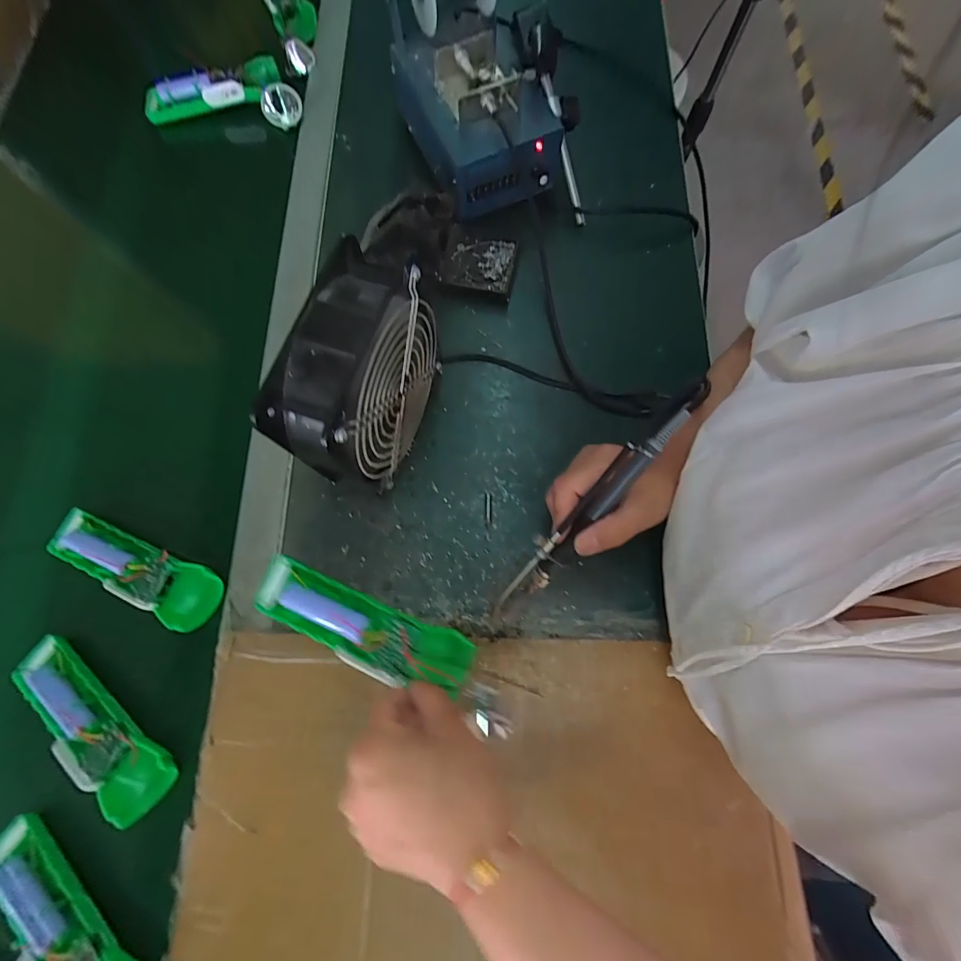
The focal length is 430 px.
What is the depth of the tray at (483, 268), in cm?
45.0
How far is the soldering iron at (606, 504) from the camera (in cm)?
30.0
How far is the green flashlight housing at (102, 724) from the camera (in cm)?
33.4
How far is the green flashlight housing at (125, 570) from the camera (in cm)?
36.4
